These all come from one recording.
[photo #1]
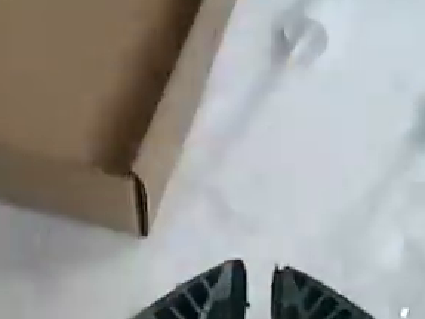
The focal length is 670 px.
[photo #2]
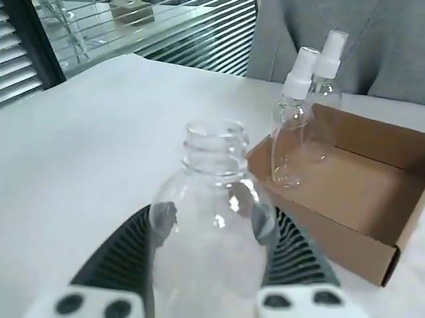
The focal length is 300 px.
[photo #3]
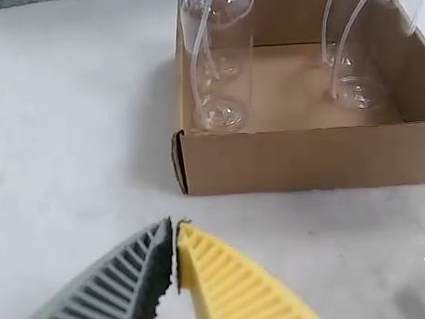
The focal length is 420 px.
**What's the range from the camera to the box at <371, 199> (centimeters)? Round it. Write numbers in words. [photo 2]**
thirty-one centimetres

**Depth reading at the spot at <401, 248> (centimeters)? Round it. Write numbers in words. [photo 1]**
twenty-seven centimetres

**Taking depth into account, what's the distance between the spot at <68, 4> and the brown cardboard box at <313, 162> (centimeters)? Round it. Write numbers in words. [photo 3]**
thirty-eight centimetres

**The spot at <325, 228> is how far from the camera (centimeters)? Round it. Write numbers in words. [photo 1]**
twenty-seven centimetres

